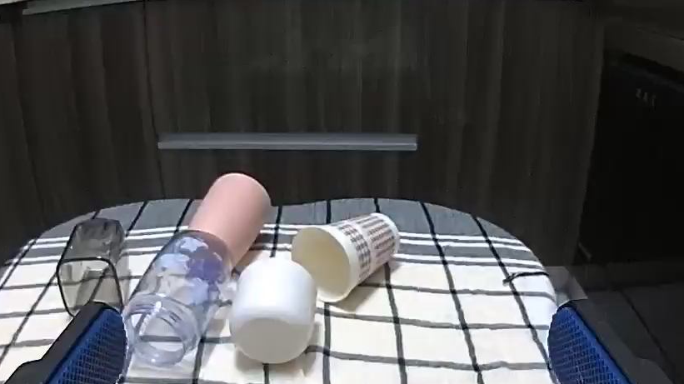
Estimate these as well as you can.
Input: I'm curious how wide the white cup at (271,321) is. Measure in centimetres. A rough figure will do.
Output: 6
